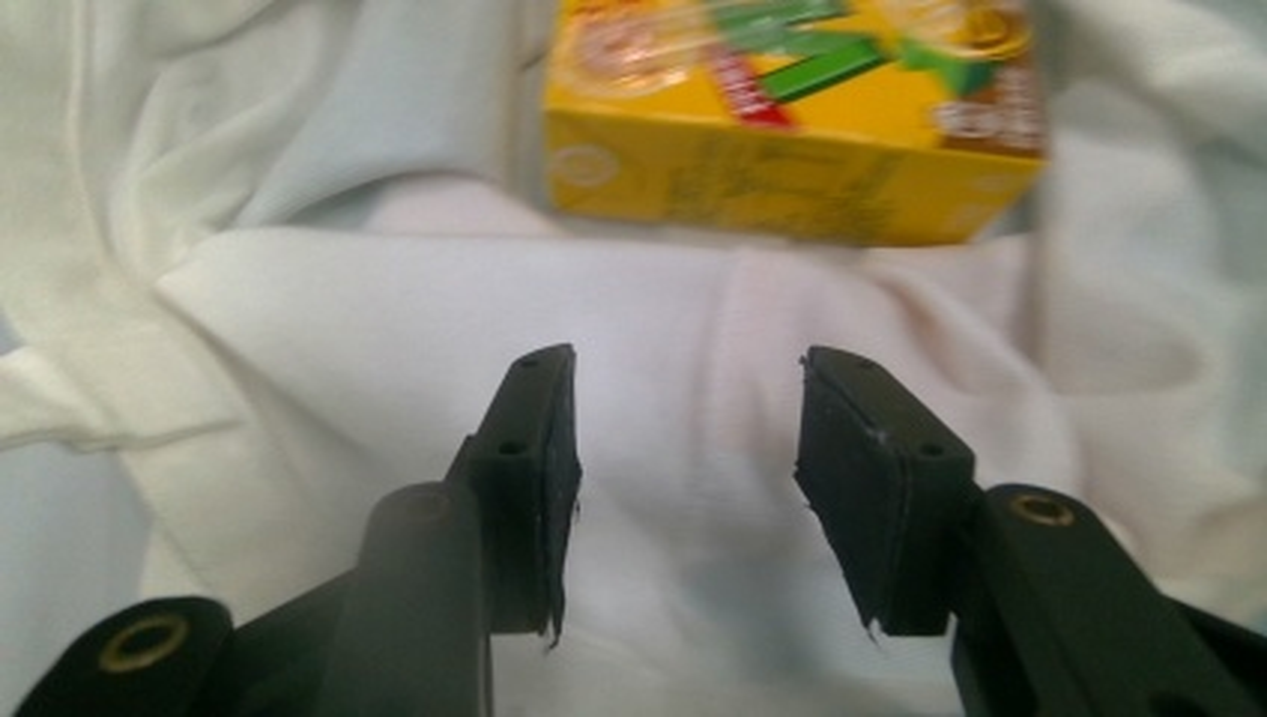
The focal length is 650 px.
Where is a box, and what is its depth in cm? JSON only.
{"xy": [793, 135], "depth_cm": 13.2}
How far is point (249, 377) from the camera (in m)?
0.117
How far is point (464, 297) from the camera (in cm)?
12.5
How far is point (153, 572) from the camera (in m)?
0.144
